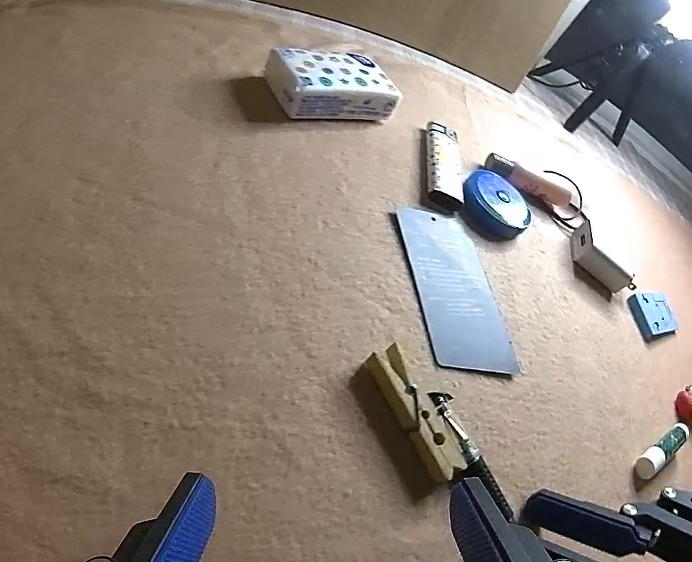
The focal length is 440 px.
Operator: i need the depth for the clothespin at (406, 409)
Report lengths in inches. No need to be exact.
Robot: 7 inches
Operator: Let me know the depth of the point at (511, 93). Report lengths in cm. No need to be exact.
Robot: 44 centimeters
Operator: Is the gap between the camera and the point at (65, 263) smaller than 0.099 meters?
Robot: nope
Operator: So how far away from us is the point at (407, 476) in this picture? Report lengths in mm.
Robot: 161 millimeters
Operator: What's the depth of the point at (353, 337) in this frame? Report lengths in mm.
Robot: 188 millimeters
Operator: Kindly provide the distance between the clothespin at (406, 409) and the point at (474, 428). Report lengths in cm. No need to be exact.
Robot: 4 centimeters
